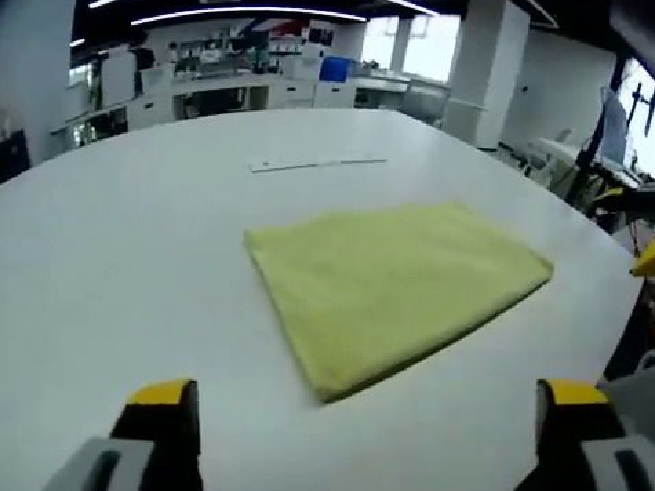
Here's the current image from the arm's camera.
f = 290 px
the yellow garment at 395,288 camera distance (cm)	29.8
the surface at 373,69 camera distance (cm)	505.5
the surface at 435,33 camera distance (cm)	452.4
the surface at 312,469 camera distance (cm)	15.3
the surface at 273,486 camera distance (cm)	14.1
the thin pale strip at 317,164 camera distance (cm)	57.2
